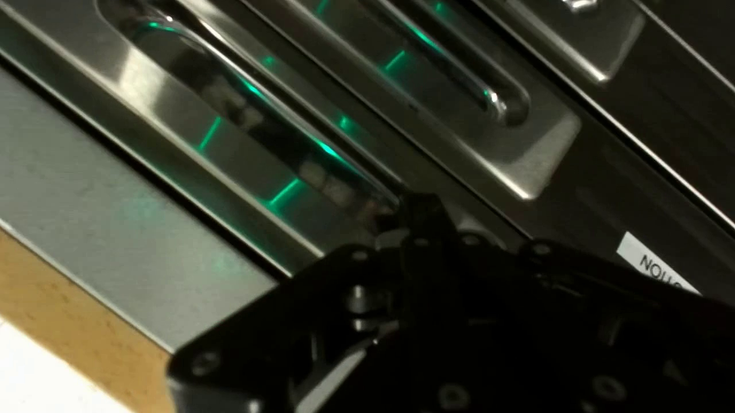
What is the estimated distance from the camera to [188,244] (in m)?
0.140

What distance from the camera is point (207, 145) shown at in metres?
0.140

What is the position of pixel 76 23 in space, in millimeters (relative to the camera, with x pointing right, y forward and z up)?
(-97, 139, 61)

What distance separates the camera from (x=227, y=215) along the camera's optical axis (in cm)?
14.0

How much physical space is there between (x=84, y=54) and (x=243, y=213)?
0.240 ft

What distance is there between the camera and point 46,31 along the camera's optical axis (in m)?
0.137

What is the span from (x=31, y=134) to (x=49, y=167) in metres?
0.012

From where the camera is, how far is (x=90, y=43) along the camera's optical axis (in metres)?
0.139

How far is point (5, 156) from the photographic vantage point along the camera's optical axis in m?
0.134

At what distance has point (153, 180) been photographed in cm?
14.1

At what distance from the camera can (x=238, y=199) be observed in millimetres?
141

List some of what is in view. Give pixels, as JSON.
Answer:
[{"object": "white label", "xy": [651, 261]}, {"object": "long handle", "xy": [263, 121]}, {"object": "similar handle", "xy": [453, 63]}]

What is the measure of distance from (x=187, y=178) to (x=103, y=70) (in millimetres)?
44

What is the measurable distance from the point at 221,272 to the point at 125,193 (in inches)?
1.60

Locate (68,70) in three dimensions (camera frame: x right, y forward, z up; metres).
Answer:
(-0.100, 0.140, 0.046)
